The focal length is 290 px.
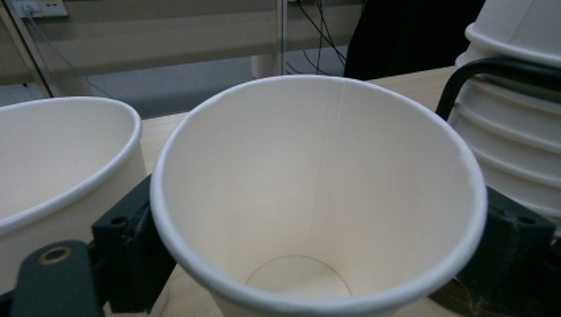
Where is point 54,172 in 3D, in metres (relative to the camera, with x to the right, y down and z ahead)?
(-0.116, 0.007, 0.147)

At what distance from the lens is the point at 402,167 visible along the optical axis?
0.095 meters

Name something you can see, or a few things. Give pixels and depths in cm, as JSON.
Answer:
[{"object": "rack", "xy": [462, 85], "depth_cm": 12.7}]

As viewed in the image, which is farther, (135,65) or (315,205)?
(135,65)

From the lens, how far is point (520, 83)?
0.109 meters

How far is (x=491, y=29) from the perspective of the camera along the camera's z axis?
11.7 cm

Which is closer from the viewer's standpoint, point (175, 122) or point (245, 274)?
point (245, 274)

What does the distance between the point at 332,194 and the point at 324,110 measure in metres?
0.045

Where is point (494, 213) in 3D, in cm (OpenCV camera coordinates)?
(4.9, 1.2, 6.5)

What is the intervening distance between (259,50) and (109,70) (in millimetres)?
780

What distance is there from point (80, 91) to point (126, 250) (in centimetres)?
187.2

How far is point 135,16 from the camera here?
1304mm

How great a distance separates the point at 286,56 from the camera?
1691 mm

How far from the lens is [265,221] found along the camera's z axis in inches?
5.60

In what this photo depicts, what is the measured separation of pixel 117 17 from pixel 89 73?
0.305 metres

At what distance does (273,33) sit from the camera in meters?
1.593

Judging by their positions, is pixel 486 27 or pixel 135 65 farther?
pixel 135 65

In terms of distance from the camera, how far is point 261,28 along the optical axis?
1.551 meters
